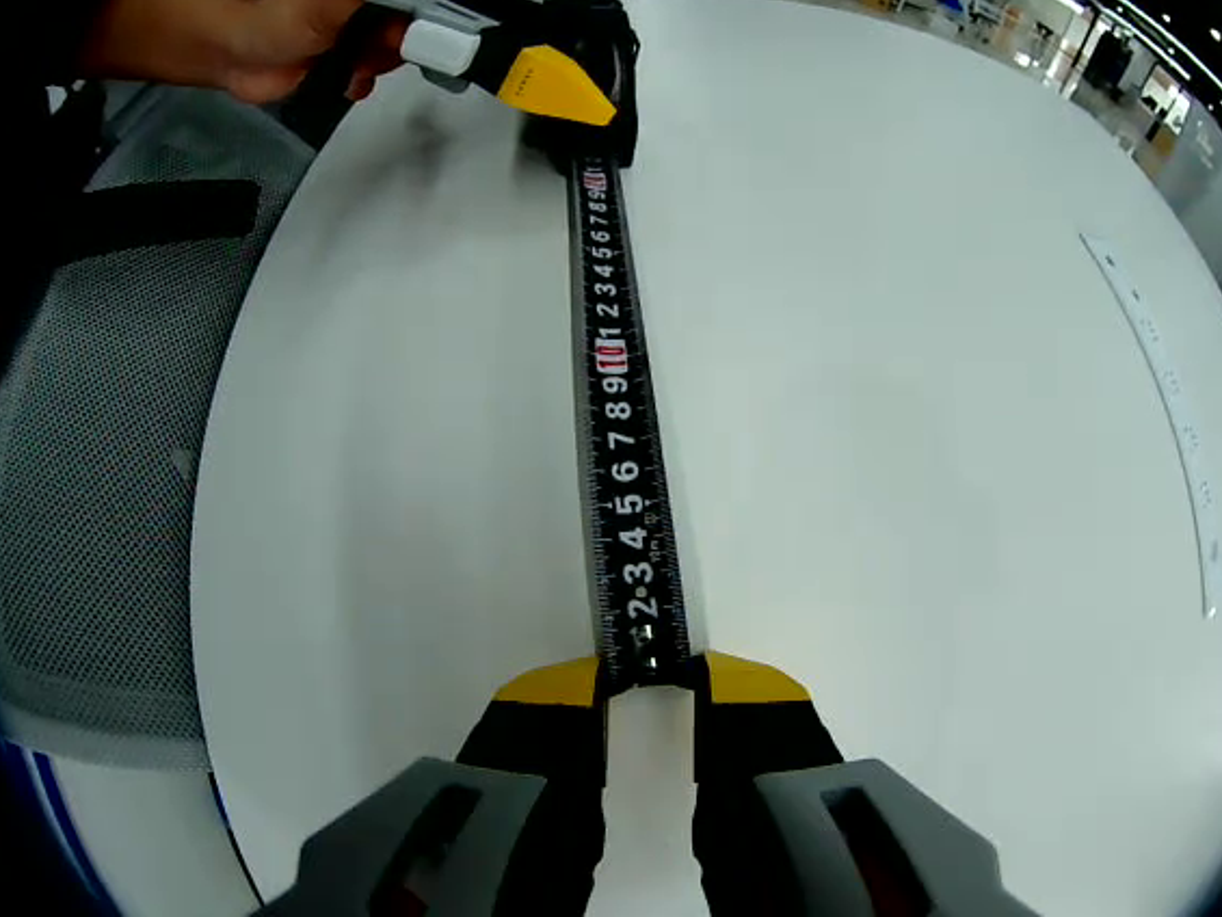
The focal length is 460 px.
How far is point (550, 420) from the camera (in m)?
0.155
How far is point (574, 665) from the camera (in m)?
0.095
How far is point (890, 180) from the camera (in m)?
0.209
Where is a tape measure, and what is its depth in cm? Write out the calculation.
Pixel: (630, 533)
Edges: (579, 428), (656, 419)
Span in the image = √((656 - 579)² + (428 - 419)²) = 78 px
Actual span ≈ 2.2 cm
Depth = focal length × actual span / span in the image = 460 × 2.2 / 78 = 13.0 cm
